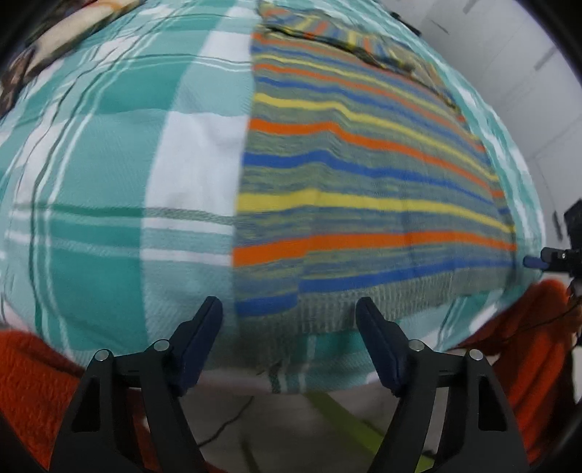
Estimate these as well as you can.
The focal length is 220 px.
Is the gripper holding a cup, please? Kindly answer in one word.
No
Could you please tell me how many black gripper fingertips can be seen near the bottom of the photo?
Two fingertips
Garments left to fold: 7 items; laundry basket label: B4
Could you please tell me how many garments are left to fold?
7 items
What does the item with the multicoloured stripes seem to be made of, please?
Knitted yarn
What depth does the camera see the spot at (x=255, y=418) at, in millimetres? Return JSON.
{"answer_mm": 589}
